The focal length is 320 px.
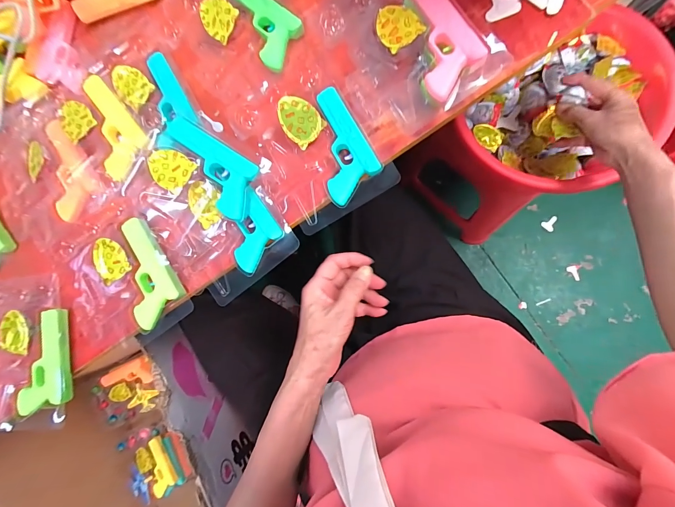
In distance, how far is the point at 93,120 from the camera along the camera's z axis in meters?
0.36

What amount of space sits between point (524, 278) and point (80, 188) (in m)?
1.03

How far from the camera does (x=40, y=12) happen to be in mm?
384

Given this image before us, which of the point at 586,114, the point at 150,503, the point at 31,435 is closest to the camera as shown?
the point at 586,114

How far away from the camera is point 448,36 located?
307 millimetres

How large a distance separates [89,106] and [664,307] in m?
0.66

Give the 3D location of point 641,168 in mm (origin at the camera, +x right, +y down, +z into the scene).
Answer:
(360, -101, 376)

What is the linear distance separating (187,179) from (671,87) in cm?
69.9

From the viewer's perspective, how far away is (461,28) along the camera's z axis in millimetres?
301

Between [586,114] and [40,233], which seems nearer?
[40,233]

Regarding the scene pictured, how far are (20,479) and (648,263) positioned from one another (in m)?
1.03

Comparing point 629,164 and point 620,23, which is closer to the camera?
point 629,164

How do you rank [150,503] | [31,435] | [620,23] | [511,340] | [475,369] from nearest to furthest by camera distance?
[475,369], [511,340], [620,23], [31,435], [150,503]

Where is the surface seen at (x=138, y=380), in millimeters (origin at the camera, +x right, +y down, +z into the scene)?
(-473, 300, 754)

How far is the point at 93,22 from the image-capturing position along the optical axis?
41.6cm

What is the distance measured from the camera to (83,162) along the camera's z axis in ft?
1.23

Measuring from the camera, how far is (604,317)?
0.90 meters

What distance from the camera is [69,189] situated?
1.237 ft

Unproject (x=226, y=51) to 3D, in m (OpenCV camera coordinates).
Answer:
(-0.132, -0.240, 0.377)

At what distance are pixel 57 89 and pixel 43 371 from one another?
13.29 inches

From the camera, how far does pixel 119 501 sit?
712mm

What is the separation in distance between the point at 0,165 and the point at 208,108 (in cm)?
29.2

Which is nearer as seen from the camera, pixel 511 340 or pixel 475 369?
pixel 475 369
